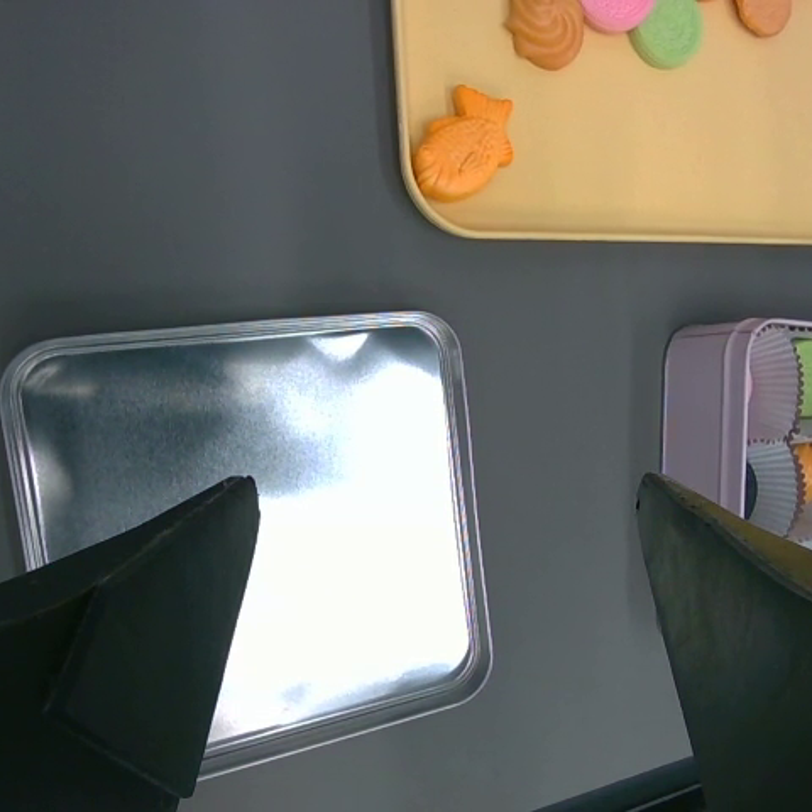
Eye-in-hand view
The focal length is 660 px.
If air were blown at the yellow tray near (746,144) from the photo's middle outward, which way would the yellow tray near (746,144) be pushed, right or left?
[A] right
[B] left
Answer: A
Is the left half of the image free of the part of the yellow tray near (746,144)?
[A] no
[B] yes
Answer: B
